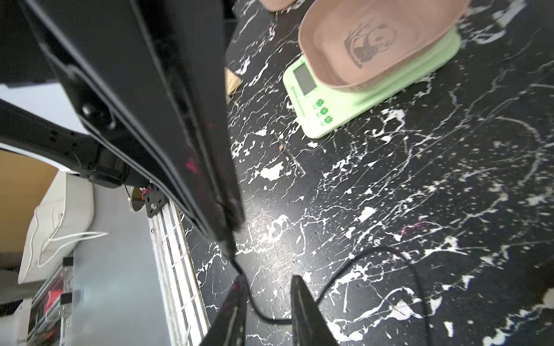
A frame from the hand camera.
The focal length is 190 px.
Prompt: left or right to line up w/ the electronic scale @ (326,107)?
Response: Right, that's it.

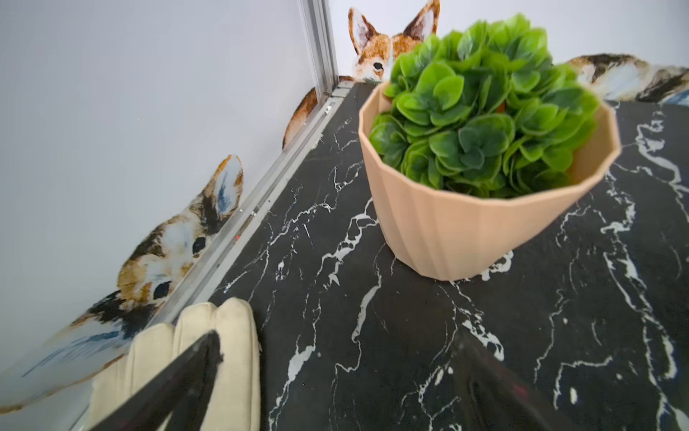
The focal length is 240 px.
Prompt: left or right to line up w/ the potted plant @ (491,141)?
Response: Right, that's it.

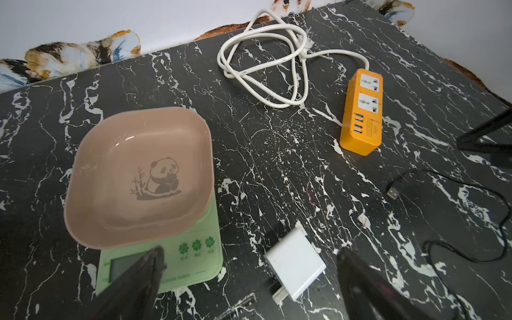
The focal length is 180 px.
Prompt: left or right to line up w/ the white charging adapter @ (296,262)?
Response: Right, that's it.

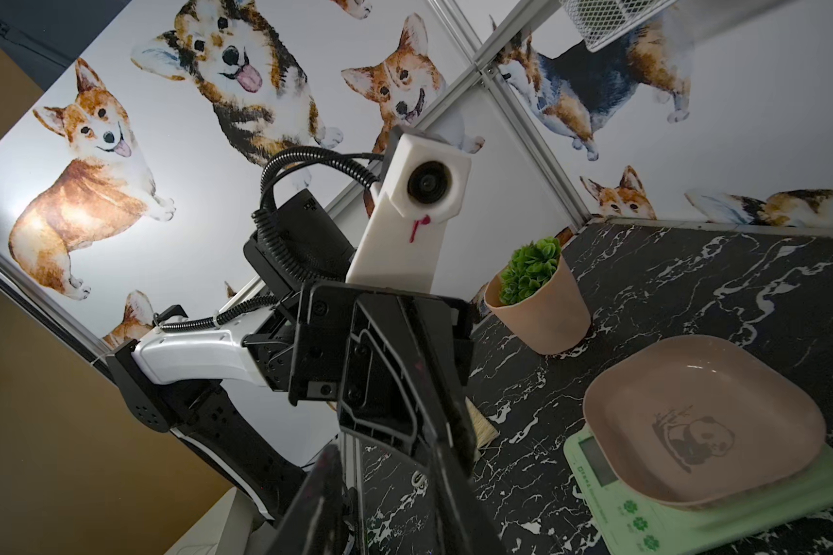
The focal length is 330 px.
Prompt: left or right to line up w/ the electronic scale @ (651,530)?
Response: Right, that's it.

